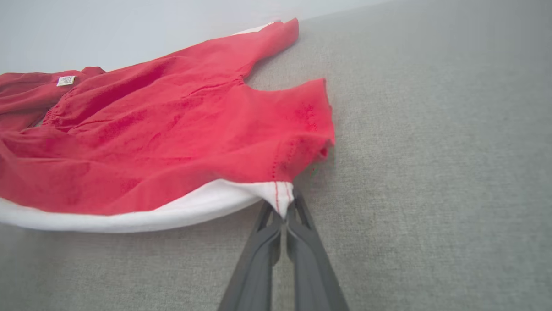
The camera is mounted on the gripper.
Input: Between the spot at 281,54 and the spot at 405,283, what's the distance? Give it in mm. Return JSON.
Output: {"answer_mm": 260}
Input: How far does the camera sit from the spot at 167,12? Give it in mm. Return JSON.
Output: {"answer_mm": 601}
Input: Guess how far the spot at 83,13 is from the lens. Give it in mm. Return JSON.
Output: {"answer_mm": 629}
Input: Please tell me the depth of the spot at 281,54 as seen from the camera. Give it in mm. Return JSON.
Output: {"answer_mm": 279}
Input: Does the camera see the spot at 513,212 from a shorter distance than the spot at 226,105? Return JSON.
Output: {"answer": true}
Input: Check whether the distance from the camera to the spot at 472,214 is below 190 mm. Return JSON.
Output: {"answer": true}
